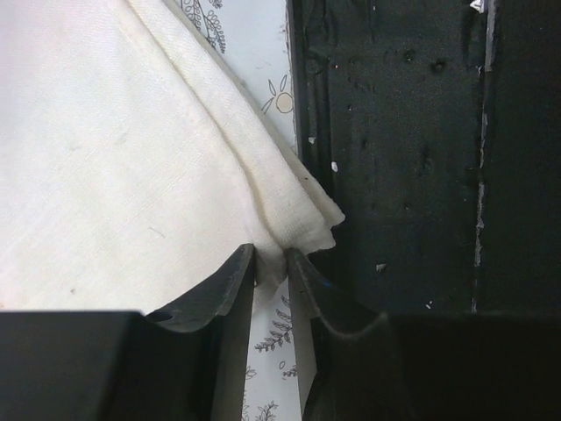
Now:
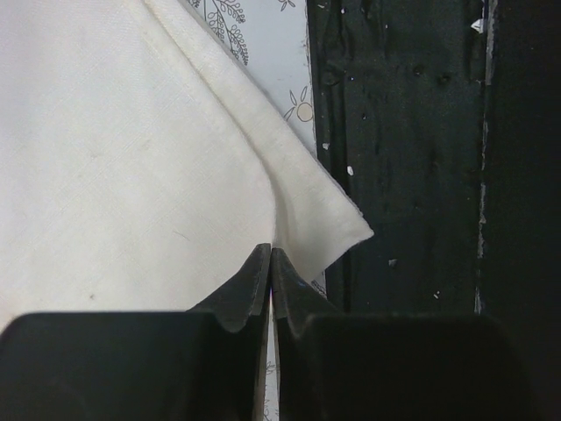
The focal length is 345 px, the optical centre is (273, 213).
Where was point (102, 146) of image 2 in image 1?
[81, 138]
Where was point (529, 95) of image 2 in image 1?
[538, 82]
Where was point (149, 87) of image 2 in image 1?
[125, 78]
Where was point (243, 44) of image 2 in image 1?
[220, 30]
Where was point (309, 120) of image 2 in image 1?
[289, 112]
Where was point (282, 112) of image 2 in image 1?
[261, 104]
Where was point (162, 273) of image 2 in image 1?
[140, 270]
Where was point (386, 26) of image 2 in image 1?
[373, 8]
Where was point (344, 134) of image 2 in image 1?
[327, 127]
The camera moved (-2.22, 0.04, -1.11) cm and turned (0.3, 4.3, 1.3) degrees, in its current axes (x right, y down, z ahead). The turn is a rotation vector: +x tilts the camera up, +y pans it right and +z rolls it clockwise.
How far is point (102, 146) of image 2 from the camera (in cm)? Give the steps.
Match in image 1: (81, 138)
Lens distortion: small
Corrected for the turn = (81, 138) rotated by (-0.3, -4.3, -1.3) degrees = (44, 141)
Disparity in x = 44 - 102 = -58 px
Pixels from centre = 44 - 273 = -229 px
Depth = (focal length * move right - pixels from centre * move ahead) / disparity = (345 * (-2.22) - (-229) * (-1.11)) / (-58) = (-765.9 - 254.19) / (-58) = -1020.09 / (-58) = 17.6 cm
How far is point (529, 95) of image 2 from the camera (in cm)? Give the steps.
Match in image 1: (538, 82)
Lens distortion: small
Corrected for the turn = (538, 82) rotated by (-0.3, -4.3, -1.3) degrees = (496, 85)
Disparity in x = 496 - 529 = -33 px
Pixels from centre = 496 - 273 = 223 px
Depth = (focal length * move right - pixels from centre * move ahead) / disparity = (345 * (-2.22) - 223 * (-1.11)) / (-33) = (-765.9 - (-247.53)) / (-33) = -518.37 / (-33) = 15.7 cm
